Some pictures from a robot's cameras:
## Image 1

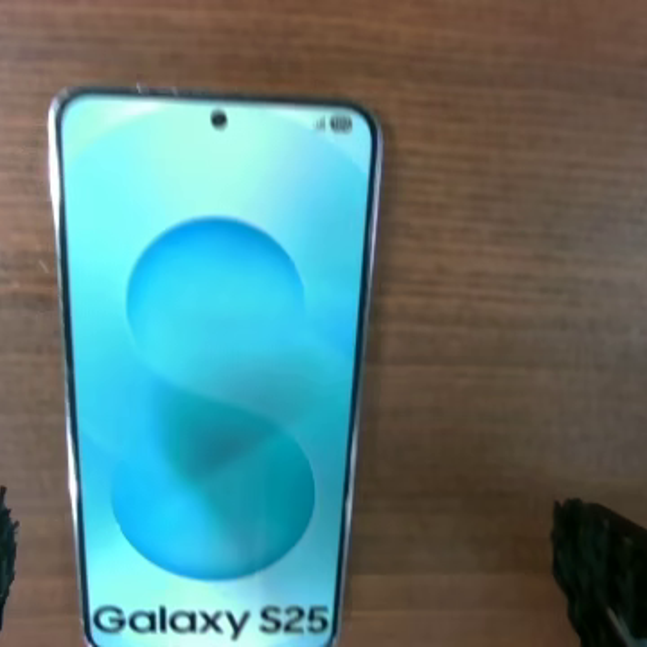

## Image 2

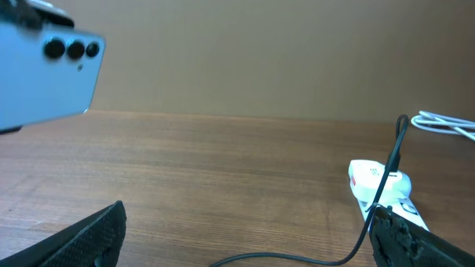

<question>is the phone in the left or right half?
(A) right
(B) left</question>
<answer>B</answer>
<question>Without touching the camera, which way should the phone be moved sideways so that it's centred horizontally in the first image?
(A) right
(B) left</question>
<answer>A</answer>
